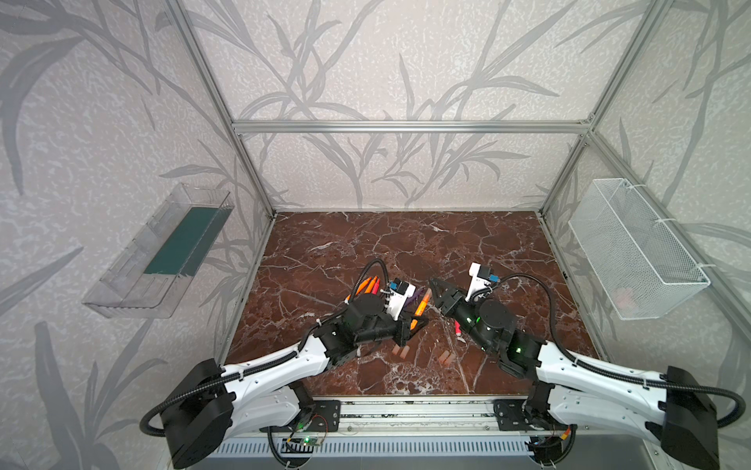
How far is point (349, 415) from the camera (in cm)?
76.4
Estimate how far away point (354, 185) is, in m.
1.186
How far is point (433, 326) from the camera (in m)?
0.911
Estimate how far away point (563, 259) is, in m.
1.137
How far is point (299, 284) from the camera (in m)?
1.016
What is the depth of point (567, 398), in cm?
61.1
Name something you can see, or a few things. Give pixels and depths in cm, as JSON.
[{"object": "aluminium frame rail front", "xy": [360, 416], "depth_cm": 76.1}]
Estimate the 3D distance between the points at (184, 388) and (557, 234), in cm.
128.2
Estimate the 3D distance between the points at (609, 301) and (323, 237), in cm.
94.8
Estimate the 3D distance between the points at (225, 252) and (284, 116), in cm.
49.4
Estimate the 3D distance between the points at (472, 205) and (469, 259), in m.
0.299
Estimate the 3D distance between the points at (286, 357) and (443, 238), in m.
0.777
